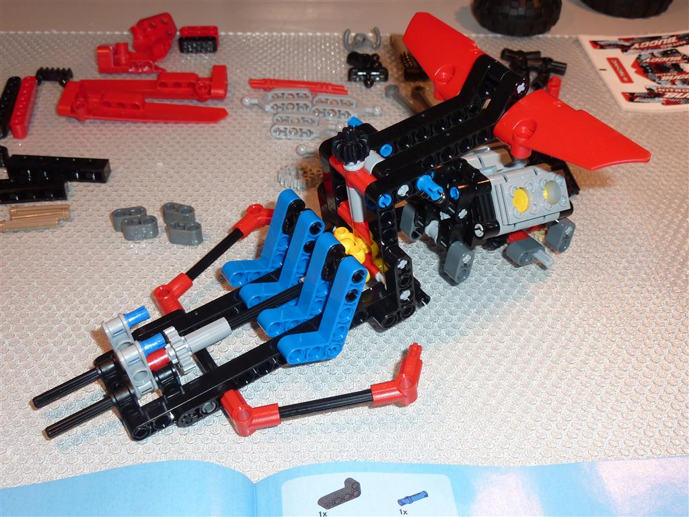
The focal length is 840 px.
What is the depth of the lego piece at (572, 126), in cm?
28.7
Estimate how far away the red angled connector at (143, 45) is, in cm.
50.6
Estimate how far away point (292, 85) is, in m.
0.48
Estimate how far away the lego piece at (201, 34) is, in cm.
52.2
